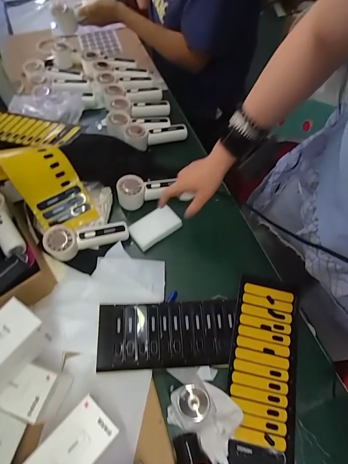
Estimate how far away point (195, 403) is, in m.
0.35
